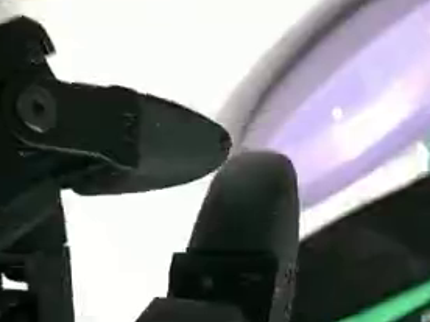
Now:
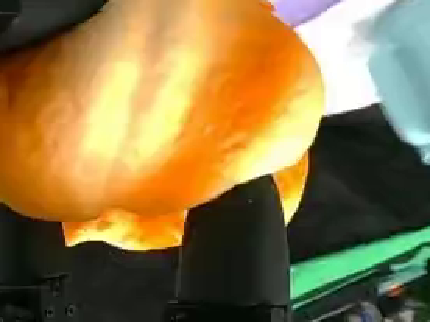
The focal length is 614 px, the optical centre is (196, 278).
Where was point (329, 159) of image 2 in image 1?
[374, 221]
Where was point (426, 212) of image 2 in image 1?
out of view
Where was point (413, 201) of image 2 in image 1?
out of view
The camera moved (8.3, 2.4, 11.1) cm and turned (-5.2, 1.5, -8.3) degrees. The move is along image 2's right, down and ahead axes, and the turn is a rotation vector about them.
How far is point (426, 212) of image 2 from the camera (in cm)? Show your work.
Same point in image 1: out of view, so can't triangulate
Depth ≈ 89.7 cm
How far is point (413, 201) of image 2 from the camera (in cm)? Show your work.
Same point in image 1: out of view, so can't triangulate
Depth ≈ 89.6 cm
